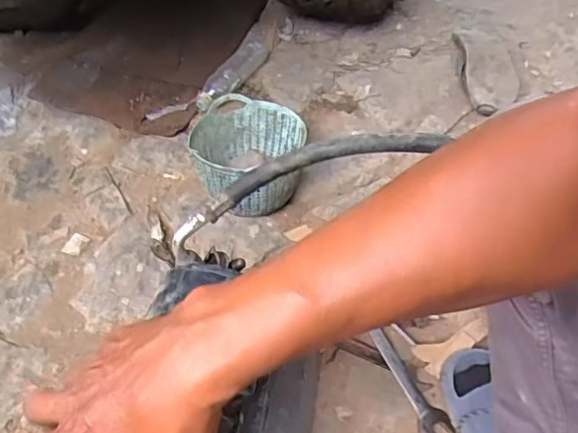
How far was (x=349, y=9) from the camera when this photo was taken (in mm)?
1060

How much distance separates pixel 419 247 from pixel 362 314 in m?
0.04

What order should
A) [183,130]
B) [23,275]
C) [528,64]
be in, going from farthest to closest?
[528,64] > [183,130] > [23,275]

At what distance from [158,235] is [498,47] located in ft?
2.53

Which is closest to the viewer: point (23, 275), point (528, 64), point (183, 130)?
point (23, 275)

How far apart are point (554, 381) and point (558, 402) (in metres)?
0.03

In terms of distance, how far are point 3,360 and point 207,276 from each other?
43.2 centimetres

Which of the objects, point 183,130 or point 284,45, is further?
point 284,45

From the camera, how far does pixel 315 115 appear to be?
1.10 m

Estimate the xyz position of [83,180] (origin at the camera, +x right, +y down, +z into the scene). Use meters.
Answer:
(-0.375, -0.065, 1.007)

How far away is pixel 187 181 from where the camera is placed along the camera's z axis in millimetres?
1012

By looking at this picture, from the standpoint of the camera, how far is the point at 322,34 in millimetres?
1215

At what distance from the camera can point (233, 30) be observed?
125.4 centimetres

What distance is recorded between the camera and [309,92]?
1125 mm

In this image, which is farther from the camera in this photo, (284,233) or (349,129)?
(349,129)

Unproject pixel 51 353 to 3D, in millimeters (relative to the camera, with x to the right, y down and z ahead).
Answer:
(-347, 200, 808)

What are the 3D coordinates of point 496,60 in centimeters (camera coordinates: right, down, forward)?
(41.4, -31.0, 110.2)

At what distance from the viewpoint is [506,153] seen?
9.96 inches

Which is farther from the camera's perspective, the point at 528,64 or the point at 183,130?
the point at 528,64

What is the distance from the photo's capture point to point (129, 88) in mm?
1128

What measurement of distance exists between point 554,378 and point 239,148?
2.177ft

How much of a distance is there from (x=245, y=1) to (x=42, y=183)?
0.59m

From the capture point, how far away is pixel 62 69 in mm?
1157
